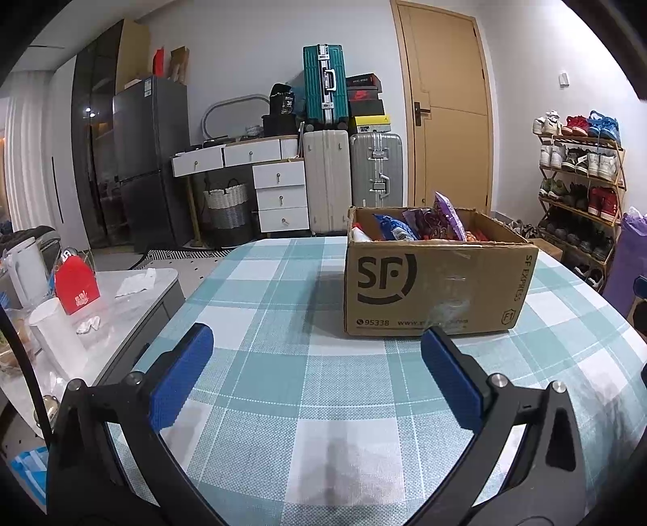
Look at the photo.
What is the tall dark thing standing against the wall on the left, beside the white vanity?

a refrigerator

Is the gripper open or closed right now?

Open

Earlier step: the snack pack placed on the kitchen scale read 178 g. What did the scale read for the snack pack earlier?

178 g

Figure out whether the checked cloth seen at (283,405) or pixel (263,195) is nearer the camera.

Comparing how far pixel (263,195) and the checked cloth seen at (283,405) are from the camera, the nearer is the checked cloth seen at (283,405).

distance from pixel (218,259) to the checked cloth seen at (283,405)?

The distance from pixel (218,259) to the checked cloth seen at (283,405) is 1.55 m.

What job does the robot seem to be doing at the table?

packing or unpacking snacks

